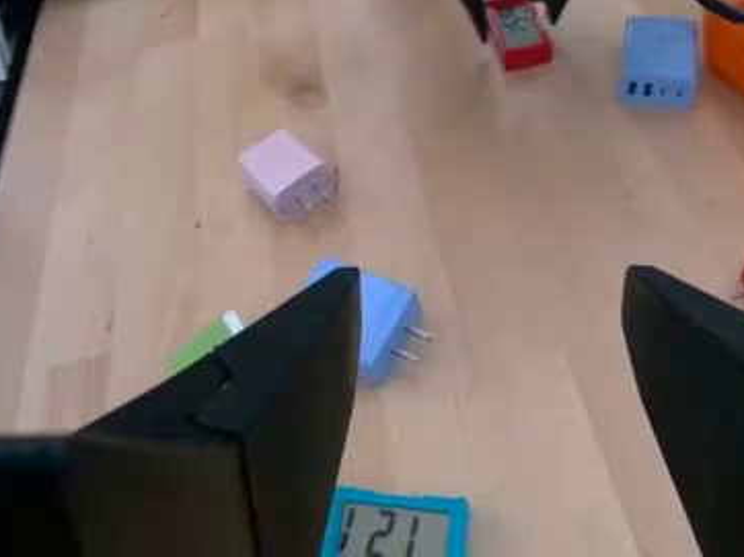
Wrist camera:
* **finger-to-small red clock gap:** 38 cm
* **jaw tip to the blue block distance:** 34 cm
